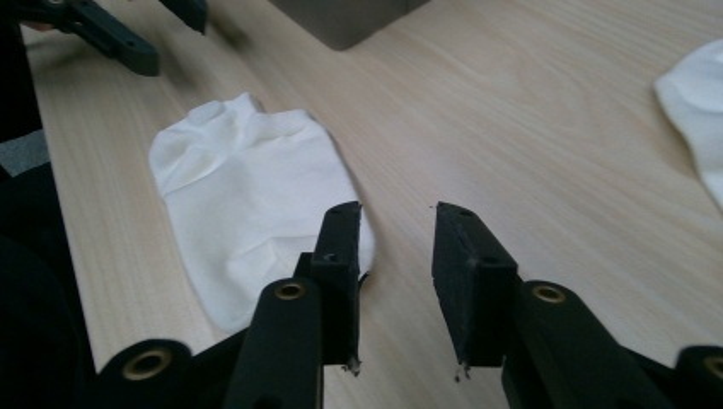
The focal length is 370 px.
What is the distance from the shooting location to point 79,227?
196 mm

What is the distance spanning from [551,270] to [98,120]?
0.279 m

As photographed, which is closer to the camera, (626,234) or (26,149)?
(626,234)

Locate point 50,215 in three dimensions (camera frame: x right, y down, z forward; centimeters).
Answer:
(-24.5, 0.9, 29.0)

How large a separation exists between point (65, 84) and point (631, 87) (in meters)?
0.366

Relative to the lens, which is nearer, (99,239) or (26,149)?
(99,239)

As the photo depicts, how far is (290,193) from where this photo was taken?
7.17 inches

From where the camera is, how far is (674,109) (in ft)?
0.527

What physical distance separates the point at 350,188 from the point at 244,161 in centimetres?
6.4

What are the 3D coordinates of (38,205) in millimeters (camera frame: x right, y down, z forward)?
(-256, 1, 292)

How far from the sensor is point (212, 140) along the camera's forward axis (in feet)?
0.654

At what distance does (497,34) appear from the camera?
0.706 ft

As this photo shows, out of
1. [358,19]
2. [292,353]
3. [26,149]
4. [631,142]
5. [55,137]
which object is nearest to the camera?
[292,353]

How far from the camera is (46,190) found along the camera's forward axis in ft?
0.967

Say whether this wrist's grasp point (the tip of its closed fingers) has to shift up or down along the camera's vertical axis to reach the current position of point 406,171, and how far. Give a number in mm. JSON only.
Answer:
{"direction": "up", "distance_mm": 22}

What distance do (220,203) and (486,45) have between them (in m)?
0.172

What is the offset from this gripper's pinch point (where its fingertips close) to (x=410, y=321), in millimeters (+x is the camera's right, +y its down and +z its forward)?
(10, 38, 29)

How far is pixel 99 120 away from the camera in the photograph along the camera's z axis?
0.242 metres

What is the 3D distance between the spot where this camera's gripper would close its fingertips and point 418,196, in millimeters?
60

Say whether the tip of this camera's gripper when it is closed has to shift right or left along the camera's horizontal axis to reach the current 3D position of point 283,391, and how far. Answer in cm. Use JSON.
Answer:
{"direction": "left", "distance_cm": 1.9}

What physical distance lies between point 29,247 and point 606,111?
1.272 feet

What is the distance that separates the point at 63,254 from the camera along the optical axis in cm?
27.1

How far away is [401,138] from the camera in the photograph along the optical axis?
18.8cm

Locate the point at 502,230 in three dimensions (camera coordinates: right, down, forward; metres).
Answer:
(0.059, 0.011, 0.154)

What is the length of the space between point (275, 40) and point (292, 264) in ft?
0.551

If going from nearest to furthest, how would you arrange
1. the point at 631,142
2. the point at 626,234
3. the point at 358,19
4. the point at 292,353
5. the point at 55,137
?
the point at 292,353 < the point at 626,234 < the point at 631,142 < the point at 358,19 < the point at 55,137

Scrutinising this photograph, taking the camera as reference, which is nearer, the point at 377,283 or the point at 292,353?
the point at 292,353
